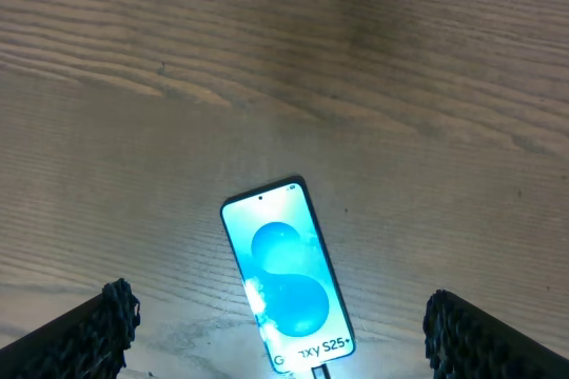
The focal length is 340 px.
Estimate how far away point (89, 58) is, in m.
0.299
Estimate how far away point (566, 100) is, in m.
0.285
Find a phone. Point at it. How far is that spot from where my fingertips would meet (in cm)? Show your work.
Where the fingertips would meet: at (276, 310), depth ≈ 9.5 cm
Phone: at (275, 238), depth ≈ 29.0 cm
Forward = object depth - fingertip depth = 29.0 - 9.5 = 19.5 cm
Right of the fingertips ≈ -0.3 cm
Down from the fingertips ≈ 0.8 cm
Total distance = √(forward² + right² + down²) = √(19.5² + (-0.3)² + 0.8²) = 19.5 cm
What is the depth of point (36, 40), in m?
0.300
